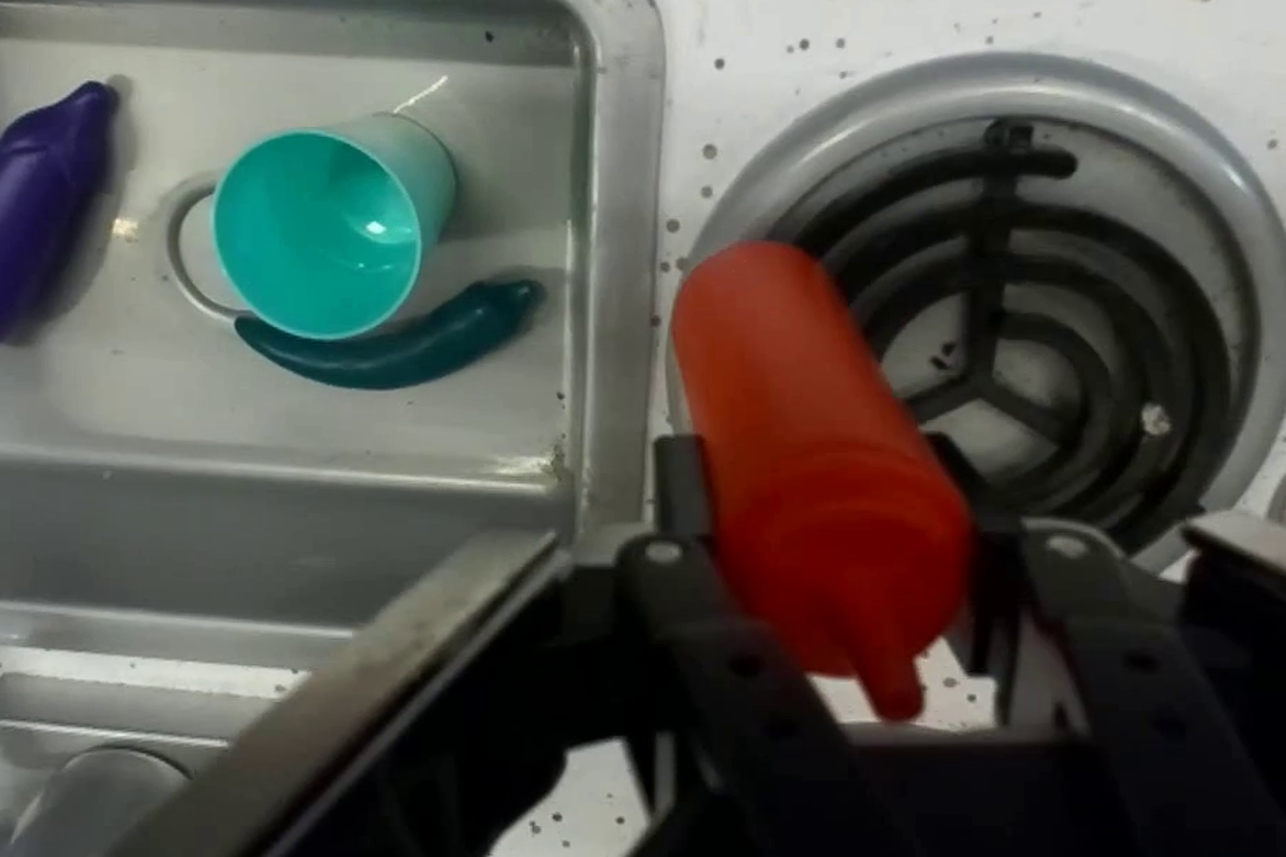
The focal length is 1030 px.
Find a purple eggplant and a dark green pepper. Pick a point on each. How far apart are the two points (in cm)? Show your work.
Purple eggplant: pixel (11, 226), depth ≈ 29.4 cm
Dark green pepper: pixel (413, 355), depth ≈ 30.0 cm
Gap across the image ≈ 11.9 cm
Depth gap = 30.0 - 29.4 = 0.6 cm
Total distance = √(gap across the image² + depth gap²) = √(11.9² + 0.6²) = 11.9 cm
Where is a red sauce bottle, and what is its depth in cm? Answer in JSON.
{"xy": [785, 402], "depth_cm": 15.0}
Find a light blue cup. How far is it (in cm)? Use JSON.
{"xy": [321, 233], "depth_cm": 24.9}
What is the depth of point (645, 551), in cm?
12.5
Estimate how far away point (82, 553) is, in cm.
30.0
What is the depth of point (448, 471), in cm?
33.1
